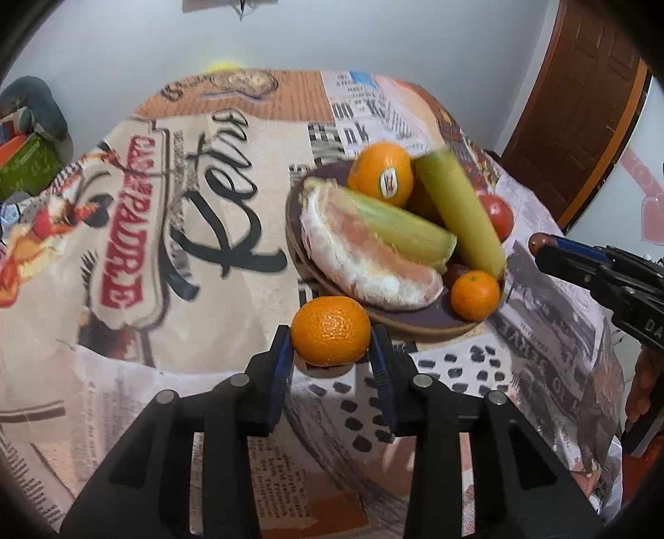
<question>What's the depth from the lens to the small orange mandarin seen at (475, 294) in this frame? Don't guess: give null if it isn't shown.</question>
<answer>141 millimetres</answer>
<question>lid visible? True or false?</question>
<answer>False</answer>
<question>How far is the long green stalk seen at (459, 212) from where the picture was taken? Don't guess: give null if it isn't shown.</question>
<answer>163 millimetres</answer>
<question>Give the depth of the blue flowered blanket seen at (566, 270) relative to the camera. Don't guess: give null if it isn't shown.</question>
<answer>null</answer>
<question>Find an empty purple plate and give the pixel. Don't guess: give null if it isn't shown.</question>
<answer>null</answer>
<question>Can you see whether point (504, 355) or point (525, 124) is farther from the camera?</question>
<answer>Point (525, 124)</answer>
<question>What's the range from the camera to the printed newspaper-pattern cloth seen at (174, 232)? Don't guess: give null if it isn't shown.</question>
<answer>169 millimetres</answer>
